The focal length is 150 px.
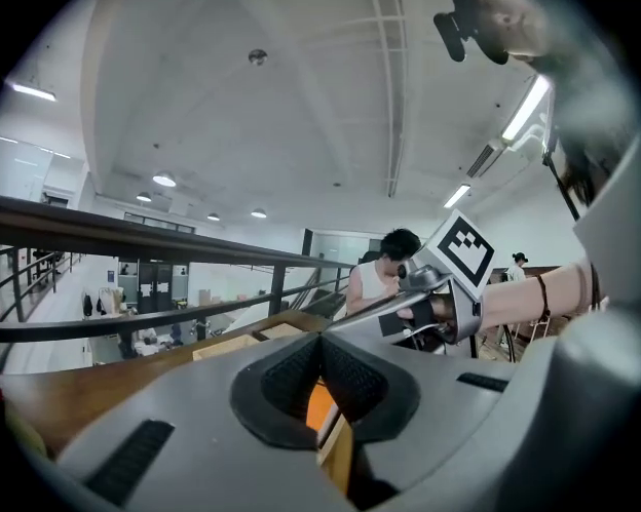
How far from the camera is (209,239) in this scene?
0.40 m

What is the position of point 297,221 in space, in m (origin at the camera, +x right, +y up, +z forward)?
(-0.803, 1.215, 5.274)

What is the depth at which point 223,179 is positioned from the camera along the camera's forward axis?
4.26m

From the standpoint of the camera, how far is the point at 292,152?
319.3 cm

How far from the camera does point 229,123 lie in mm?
2276

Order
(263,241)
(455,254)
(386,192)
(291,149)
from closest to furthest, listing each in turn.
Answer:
(455,254) < (291,149) < (386,192) < (263,241)

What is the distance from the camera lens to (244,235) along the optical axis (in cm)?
564.7

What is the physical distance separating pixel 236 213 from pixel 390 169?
5543 millimetres

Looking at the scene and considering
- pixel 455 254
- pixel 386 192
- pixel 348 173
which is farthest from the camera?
pixel 386 192

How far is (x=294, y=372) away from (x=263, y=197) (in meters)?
6.05

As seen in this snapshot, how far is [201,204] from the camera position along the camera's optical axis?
5.08 metres

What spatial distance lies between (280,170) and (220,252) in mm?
4283

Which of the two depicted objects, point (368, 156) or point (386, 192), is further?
point (386, 192)

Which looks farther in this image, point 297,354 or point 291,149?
point 291,149

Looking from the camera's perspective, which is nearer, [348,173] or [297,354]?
[297,354]

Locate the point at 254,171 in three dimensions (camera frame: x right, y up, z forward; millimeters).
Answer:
(-1923, 2453, 3992)

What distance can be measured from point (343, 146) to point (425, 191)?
268.2cm

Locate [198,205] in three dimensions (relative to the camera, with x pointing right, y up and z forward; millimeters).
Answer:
(-4603, 1913, 4851)

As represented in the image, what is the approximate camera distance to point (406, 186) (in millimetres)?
3752

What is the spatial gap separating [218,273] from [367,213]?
259.93 inches

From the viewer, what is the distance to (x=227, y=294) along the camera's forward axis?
19.602ft

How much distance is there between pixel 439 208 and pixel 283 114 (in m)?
4.87

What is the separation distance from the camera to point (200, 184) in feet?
14.10
